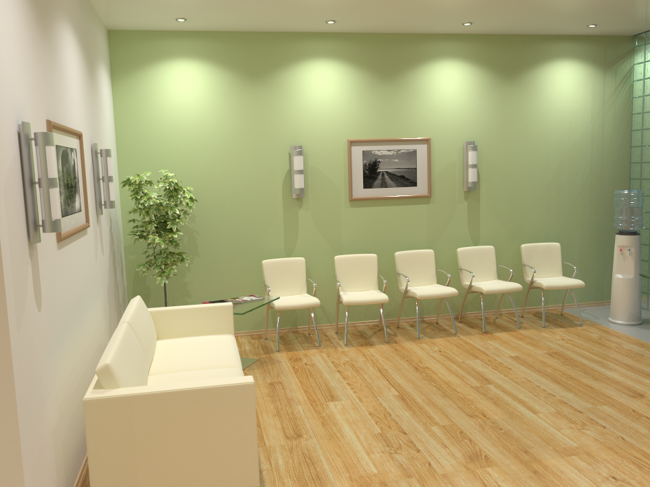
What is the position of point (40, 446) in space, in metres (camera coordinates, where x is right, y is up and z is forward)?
(-1.37, -0.98, 2.93)

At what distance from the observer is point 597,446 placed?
3.98 m

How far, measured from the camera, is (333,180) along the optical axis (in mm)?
6955

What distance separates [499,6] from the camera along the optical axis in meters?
5.90

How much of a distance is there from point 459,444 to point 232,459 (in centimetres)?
162

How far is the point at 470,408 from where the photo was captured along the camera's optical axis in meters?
4.66

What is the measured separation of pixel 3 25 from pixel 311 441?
10.1 feet

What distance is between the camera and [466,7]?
589 centimetres

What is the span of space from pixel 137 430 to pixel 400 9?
15.0 feet

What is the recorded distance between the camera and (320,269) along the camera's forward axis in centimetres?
704

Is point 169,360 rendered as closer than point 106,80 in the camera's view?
Yes

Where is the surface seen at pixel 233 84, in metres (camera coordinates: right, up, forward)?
(-0.99, 1.72, 6.61)

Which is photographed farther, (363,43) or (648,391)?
(363,43)

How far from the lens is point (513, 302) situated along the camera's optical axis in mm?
6917

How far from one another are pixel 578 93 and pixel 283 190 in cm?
381

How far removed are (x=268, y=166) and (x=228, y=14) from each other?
5.44 feet

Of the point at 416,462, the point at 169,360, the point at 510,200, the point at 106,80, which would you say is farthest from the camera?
the point at 510,200

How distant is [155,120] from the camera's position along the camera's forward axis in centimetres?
648

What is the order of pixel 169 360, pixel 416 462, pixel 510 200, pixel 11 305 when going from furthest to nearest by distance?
pixel 510 200 → pixel 169 360 → pixel 416 462 → pixel 11 305

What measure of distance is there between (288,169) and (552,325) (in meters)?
3.49

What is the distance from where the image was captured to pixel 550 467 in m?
3.73

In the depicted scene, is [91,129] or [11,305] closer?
[11,305]

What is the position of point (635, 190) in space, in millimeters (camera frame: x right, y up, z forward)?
(3399, 576, 6713)
